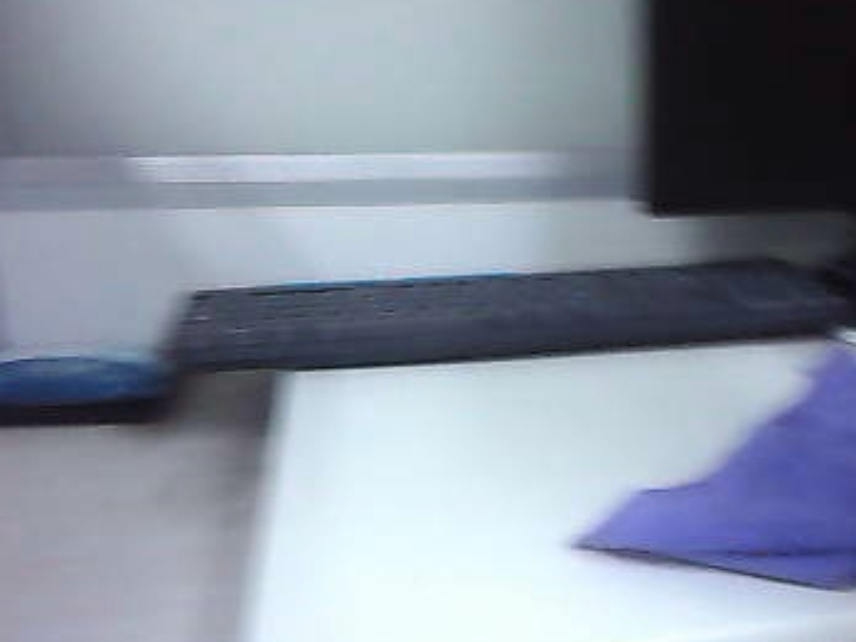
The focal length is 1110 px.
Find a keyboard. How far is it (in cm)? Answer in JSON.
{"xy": [436, 318], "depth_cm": 72.0}
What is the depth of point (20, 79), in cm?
75.6
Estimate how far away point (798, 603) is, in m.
0.442
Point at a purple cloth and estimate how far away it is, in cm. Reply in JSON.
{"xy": [835, 495], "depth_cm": 46.3}
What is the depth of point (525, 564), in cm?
46.5
